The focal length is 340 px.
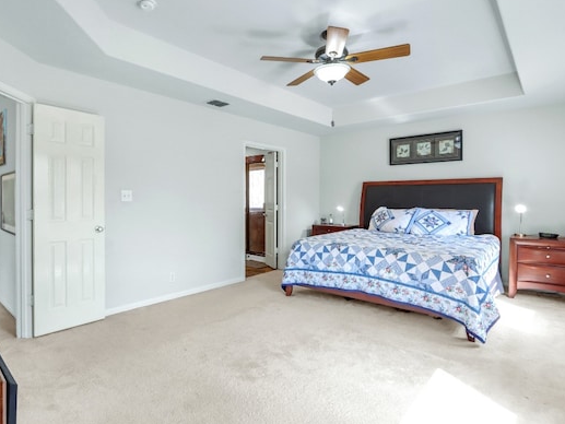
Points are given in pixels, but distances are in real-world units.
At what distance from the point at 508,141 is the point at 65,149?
5.29 m

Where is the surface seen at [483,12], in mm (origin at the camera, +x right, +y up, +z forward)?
(1579, 1580, 2824)

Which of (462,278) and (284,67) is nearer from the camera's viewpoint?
(462,278)

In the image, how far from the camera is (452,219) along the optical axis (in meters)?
4.63

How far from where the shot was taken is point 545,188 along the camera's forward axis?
14.9ft

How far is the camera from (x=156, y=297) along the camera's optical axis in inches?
152

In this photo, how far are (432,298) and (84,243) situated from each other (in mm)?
3277

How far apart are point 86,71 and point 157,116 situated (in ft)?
2.85

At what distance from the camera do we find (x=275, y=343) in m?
2.84

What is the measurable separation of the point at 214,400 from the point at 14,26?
9.49 ft

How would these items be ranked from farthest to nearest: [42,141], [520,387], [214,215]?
[214,215], [42,141], [520,387]

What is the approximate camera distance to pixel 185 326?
315cm

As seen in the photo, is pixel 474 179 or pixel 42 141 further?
pixel 474 179

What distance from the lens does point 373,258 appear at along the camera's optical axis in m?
3.64

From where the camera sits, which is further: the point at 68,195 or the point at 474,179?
the point at 474,179

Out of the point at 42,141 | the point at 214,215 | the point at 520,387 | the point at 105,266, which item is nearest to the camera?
the point at 520,387

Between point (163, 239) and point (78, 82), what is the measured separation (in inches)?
72.7

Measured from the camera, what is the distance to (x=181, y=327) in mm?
3125

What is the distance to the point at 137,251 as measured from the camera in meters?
3.67

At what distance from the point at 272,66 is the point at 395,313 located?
2.95m

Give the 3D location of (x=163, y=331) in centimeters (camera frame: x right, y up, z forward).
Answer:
(-107, -107, 301)

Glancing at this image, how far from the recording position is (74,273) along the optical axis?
10.1 feet

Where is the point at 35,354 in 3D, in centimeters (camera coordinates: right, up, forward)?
(-191, -110, 251)
